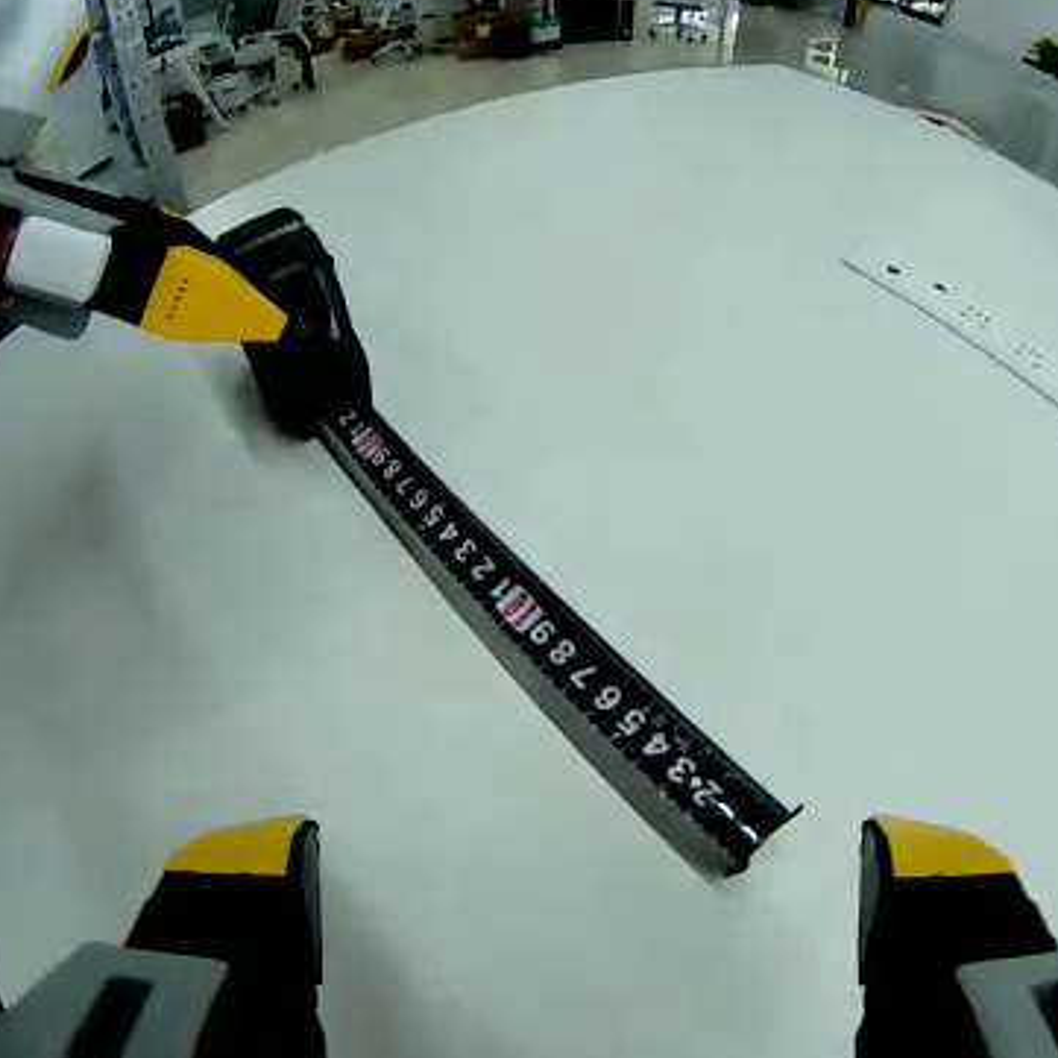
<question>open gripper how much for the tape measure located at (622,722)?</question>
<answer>My estimate is 26 mm.</answer>
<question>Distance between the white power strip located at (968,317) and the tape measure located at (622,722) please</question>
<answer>That's roughly 343 mm.</answer>
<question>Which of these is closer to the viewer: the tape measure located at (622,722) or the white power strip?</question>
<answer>the tape measure</answer>
